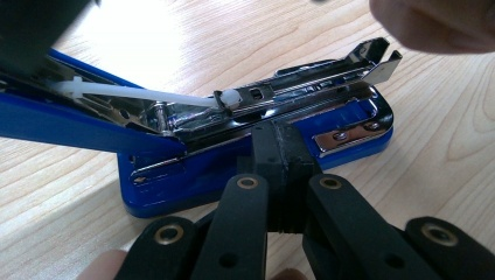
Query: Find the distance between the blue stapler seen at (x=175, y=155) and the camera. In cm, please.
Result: I'd estimate 10.1 centimetres.
